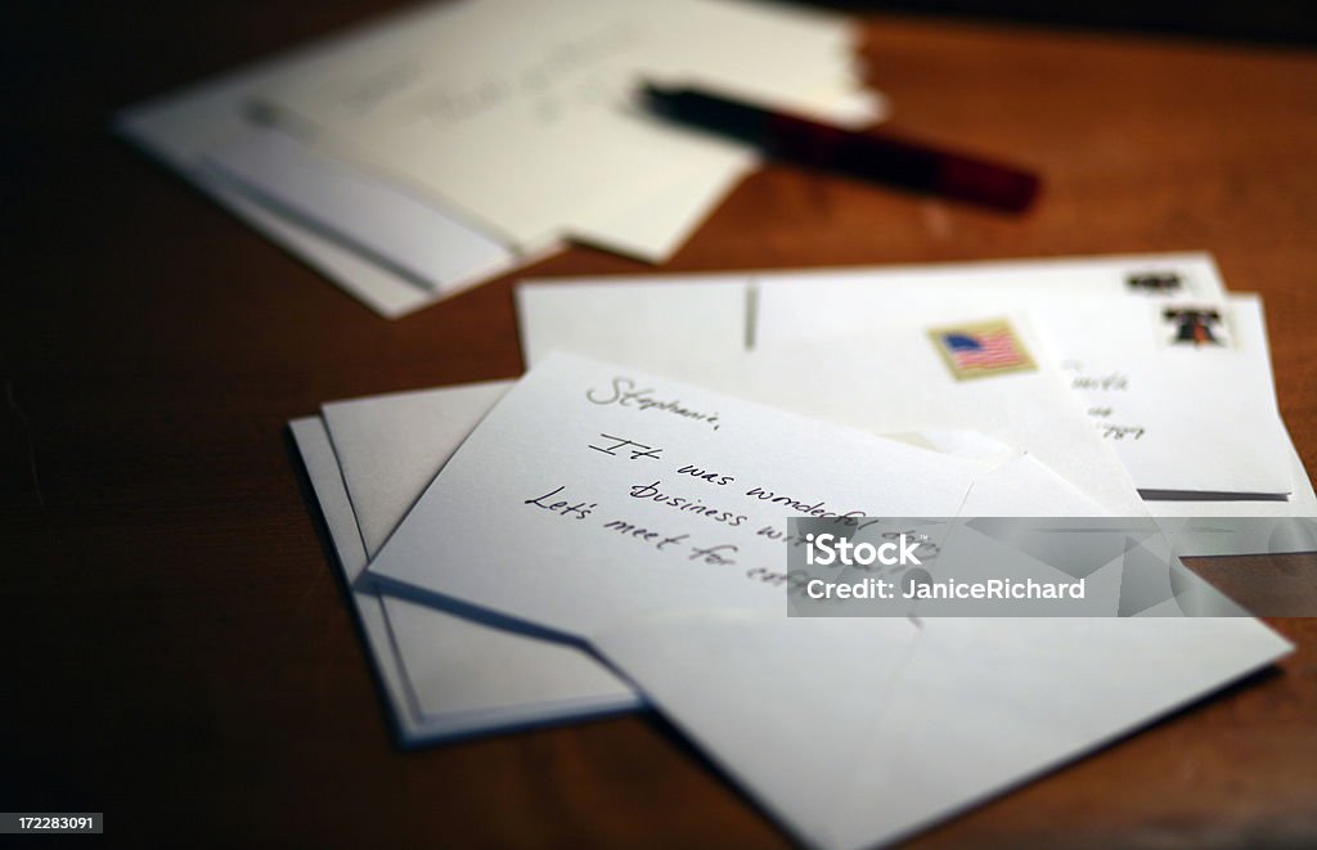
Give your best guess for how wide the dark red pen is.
1.2 centimeters

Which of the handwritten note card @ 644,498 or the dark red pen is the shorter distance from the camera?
The handwritten note card

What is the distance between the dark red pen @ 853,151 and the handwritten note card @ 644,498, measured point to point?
15.9 centimeters

